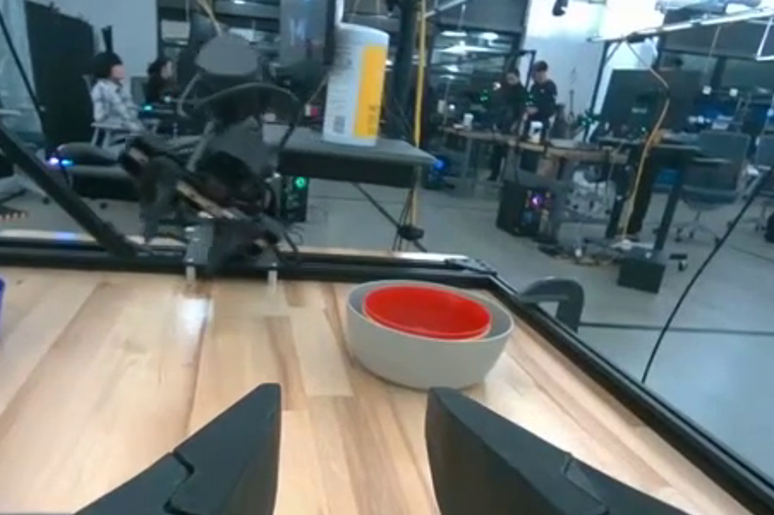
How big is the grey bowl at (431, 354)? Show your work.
True size ≈ 14.6 cm
Edge pixels: (343, 320), (501, 352)
Size in the image = √((501 − 343)² + (352 − 320)²) = 161 px
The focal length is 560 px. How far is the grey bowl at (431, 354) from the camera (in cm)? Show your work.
Depth = focal length × true size / size in the image = 560 × 14.6 / 161 = 50.8 cm
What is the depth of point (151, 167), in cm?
54.0
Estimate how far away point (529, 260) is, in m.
4.280
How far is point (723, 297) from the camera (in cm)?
378.5
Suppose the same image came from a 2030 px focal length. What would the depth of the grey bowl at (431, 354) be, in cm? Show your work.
Depth = focal length × true size / size in the image = 2030 × 14.6 / 161 = 184.1 cm
